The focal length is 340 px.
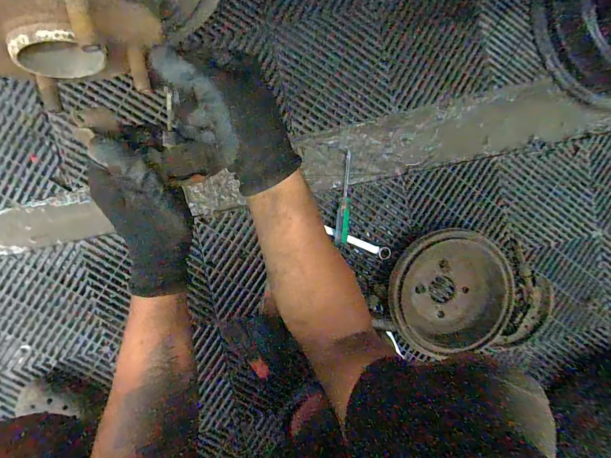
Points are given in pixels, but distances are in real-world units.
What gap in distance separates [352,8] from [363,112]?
0.186 m

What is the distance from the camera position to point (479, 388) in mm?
666

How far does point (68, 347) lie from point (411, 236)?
0.669 metres

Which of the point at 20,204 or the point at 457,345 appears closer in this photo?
the point at 20,204

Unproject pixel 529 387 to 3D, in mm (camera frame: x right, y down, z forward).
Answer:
(434, 307, 660)

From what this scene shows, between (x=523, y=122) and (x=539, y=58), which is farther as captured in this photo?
(x=523, y=122)

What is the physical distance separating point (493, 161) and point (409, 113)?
0.195 m

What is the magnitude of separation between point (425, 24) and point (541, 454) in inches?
32.14

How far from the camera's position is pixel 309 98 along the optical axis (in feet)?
2.101

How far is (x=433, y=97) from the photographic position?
2.185 ft

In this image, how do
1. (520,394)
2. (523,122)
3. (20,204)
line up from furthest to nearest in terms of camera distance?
(523,122)
(520,394)
(20,204)

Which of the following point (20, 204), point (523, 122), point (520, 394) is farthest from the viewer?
point (523, 122)

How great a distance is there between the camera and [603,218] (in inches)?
26.87

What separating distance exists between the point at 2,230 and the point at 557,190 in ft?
3.412

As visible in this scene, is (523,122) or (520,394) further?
(523,122)

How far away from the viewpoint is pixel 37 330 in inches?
24.13

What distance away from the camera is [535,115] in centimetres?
69.9

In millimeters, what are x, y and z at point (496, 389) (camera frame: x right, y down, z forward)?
(374, 313, 665)

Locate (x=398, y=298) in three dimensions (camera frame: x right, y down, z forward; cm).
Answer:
(17.4, 13.0, 63.3)

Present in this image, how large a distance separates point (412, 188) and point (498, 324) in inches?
12.24

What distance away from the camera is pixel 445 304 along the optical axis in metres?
0.677

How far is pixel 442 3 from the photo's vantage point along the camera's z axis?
64.2 cm

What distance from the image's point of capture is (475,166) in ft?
2.213
